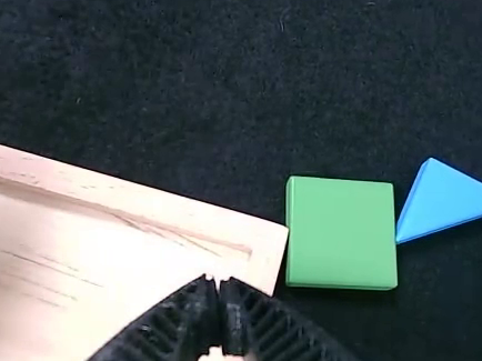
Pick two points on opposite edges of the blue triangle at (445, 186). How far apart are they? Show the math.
Physical span ~ 2.3 cm
Endpoints: (437, 160), (458, 224)
Apparent span = sqrt((458 - 437)**2 + (224 - 160)**2) = 67 px
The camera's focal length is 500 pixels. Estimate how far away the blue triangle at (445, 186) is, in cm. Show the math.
Depth = focal length * physical span / apparent span = 500 * 2.3 / 67 = 17.2 cm
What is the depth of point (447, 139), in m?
0.188
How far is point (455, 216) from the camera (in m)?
0.171
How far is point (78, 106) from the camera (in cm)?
17.3
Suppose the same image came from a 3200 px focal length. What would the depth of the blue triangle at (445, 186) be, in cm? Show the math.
Depth = focal length * physical span / apparent span = 3200 * 2.3 / 67 = 109.9 cm
